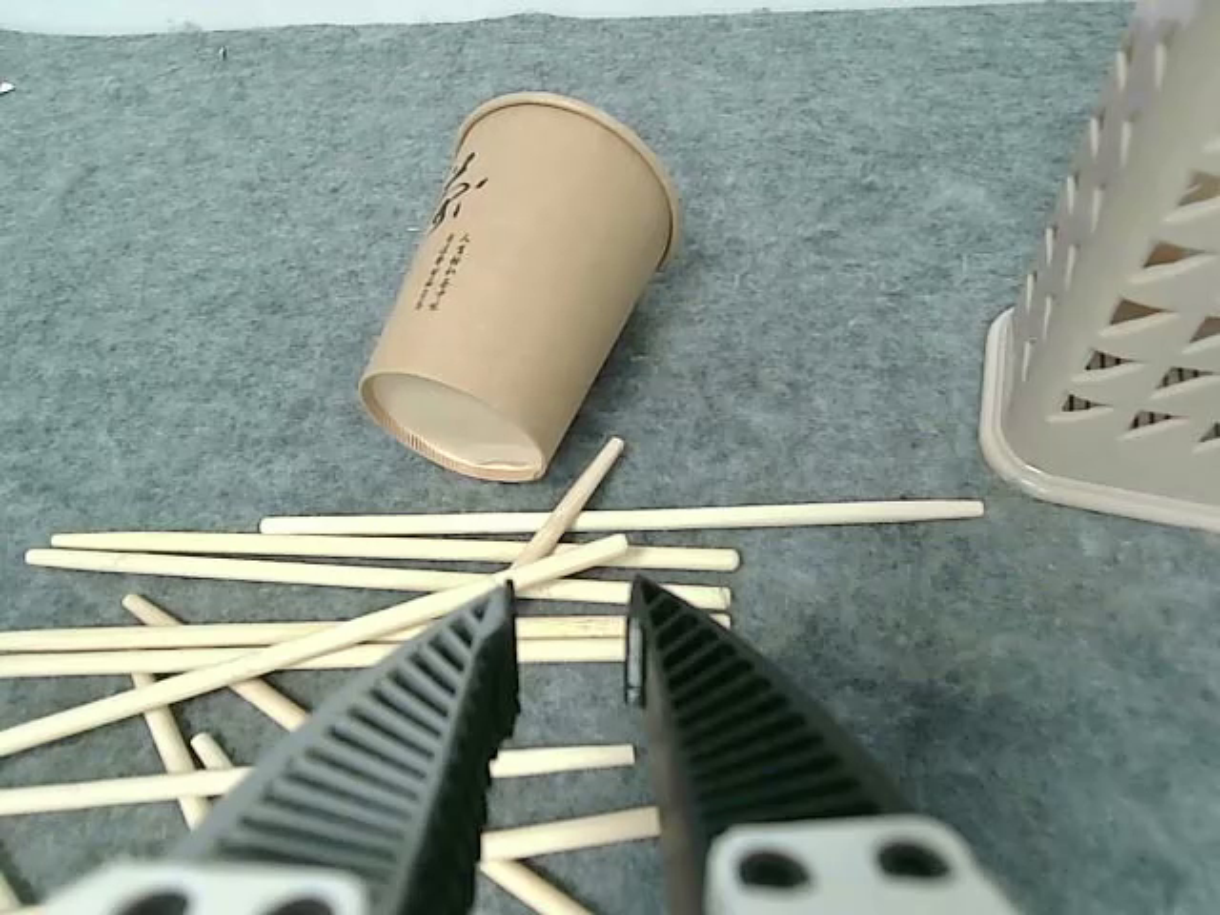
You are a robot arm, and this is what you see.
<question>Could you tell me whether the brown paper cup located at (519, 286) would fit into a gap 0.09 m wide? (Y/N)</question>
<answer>Y</answer>
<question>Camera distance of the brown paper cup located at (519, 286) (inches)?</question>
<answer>8.1</answer>
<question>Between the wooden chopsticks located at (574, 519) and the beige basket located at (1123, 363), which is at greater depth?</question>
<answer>wooden chopsticks</answer>
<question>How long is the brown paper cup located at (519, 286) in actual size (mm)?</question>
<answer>100</answer>
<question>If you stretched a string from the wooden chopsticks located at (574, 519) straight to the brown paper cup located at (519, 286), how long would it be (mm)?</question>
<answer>60</answer>
